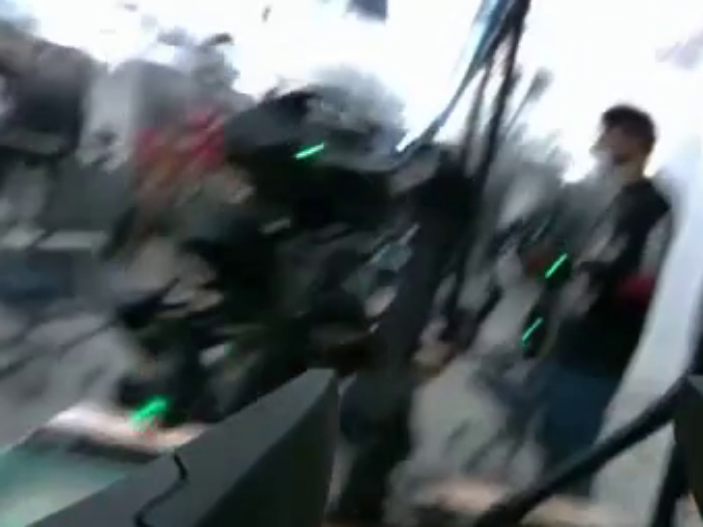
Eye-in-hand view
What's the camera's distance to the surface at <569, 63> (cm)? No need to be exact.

The camera is 334 cm from the surface at <569, 63>.

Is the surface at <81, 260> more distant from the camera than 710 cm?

no

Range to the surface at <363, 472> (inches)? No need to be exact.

30 in or so.

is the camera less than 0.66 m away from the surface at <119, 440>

no

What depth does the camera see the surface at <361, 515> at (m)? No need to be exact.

The depth is 0.75 m.

